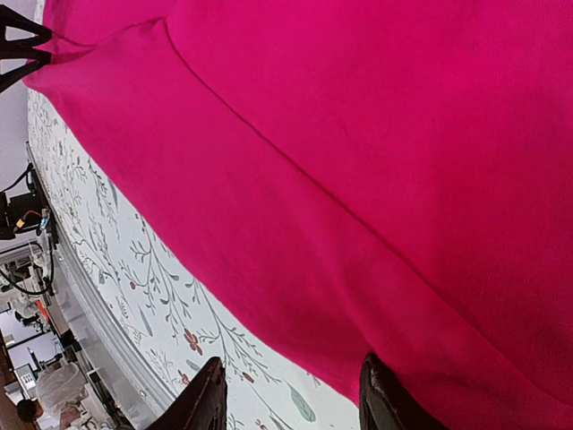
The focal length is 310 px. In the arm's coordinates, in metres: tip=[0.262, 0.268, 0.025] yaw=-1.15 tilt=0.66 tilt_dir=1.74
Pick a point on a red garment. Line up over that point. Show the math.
Red garment: at (353, 165)
Spot straight below the gripper: (314, 348)
Error right in the image ≈ 0.011 m
Error up in the image ≈ 0.066 m
Image right, in the arm's axes = (cos(yaw), sin(yaw)) = (cos(-1.15), sin(-1.15)) = (0.408, -0.913)
Image up, in the arm's axes = (-sin(yaw), cos(yaw)) = (0.913, 0.408)
Move = error right × image right + error up × image up = 0.011 × (0.408, -0.913) + 0.066 × (0.913, 0.408) = (0.065, 0.017) m
Goal = tip + move = (0.262, 0.268) + (0.065, 0.017) = (0.327, 0.285) m
Length of the move = √(0.065² + 0.017²) = 0.067 m
Lined up before the move (within 0.02 m)? 0.067 ≥ 0.02, so no
